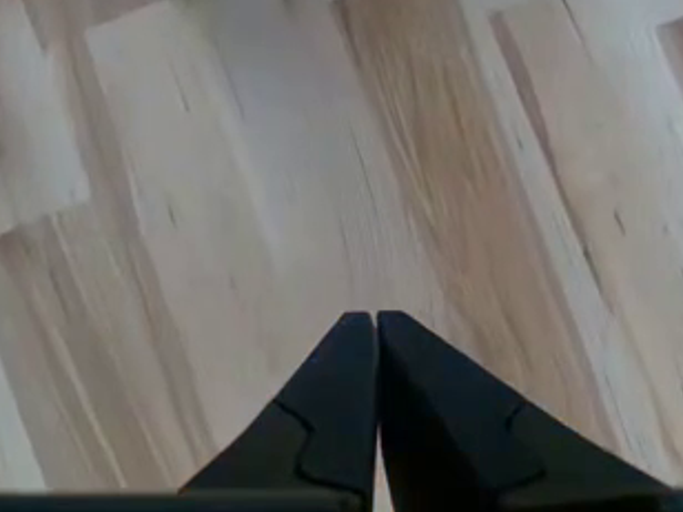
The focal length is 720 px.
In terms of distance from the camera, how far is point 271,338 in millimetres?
217

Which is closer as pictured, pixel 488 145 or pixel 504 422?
pixel 504 422

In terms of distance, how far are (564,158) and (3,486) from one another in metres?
0.195

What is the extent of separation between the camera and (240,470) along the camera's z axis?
0.061 meters

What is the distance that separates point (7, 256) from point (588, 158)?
7.03 inches

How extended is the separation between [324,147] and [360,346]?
134 millimetres

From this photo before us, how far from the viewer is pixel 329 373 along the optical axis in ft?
0.271

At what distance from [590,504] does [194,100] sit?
19.2 centimetres

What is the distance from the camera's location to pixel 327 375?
0.082 metres

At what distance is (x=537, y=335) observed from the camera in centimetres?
21.9

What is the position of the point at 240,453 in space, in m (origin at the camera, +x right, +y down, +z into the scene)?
(-0.009, 0.017, 0.064)

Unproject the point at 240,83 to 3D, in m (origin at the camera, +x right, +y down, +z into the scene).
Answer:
(-0.031, -0.053, 0.216)

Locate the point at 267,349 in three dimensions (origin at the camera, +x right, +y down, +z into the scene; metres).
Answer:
(-0.022, 0.028, 0.217)

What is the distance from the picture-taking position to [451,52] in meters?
0.217

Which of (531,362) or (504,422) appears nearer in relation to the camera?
(504,422)

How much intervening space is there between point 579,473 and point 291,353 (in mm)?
160

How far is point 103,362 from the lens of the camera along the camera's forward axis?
0.216 meters

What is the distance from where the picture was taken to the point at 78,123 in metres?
0.215

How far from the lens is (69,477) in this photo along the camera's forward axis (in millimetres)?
216

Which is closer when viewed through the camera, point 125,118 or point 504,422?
point 504,422
